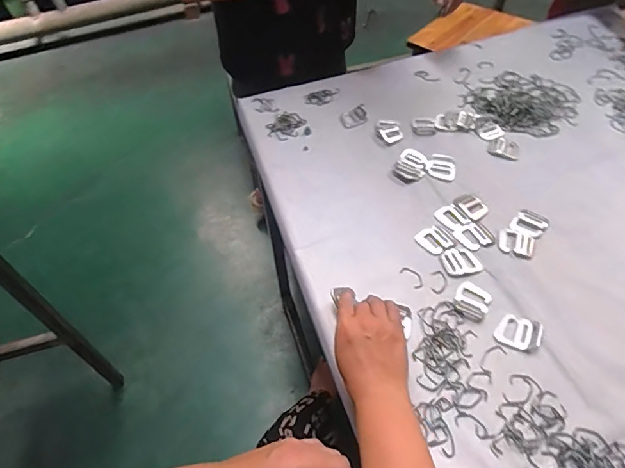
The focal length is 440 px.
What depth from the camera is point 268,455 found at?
1.117 ft

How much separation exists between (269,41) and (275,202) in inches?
17.11

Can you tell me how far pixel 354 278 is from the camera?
1.920 ft

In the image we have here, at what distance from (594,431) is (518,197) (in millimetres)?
330

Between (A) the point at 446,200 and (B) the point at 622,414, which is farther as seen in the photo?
(A) the point at 446,200

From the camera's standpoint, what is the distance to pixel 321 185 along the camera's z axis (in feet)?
2.297

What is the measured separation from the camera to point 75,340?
1.041 meters

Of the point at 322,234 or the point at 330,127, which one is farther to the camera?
the point at 330,127

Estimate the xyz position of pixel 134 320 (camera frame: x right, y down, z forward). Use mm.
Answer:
(-619, 301, 1496)

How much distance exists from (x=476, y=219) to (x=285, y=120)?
0.376 metres

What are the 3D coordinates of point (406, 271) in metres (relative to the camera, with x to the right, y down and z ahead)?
(0.124, 0.049, 0.584)

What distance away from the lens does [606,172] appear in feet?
2.255

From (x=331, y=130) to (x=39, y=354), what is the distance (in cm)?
120.6

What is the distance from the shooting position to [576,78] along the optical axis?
34.20 inches

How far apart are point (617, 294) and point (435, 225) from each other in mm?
229

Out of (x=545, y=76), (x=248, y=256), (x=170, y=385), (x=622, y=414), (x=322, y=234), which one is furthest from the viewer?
(x=248, y=256)

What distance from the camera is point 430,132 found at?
2.508 ft

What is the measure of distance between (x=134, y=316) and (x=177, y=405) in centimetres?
39.1

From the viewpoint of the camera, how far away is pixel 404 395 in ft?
1.392

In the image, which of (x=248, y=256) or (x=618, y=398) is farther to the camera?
(x=248, y=256)

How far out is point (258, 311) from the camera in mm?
1455

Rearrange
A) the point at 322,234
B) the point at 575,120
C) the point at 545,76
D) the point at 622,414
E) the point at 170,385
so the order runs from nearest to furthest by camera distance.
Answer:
1. the point at 622,414
2. the point at 322,234
3. the point at 575,120
4. the point at 545,76
5. the point at 170,385

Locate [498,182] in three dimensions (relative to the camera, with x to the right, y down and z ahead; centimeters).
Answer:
(28.6, -7.9, 68.8)
